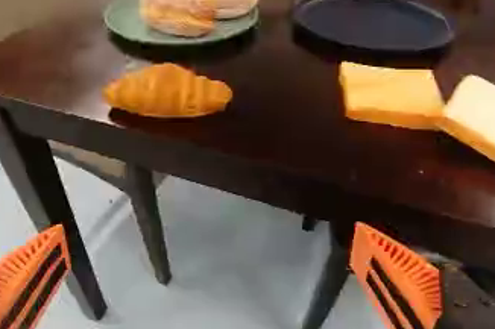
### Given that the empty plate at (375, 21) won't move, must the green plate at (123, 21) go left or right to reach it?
right

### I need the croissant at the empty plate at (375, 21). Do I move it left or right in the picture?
right

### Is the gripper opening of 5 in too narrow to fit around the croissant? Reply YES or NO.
NO

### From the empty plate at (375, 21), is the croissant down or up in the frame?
down

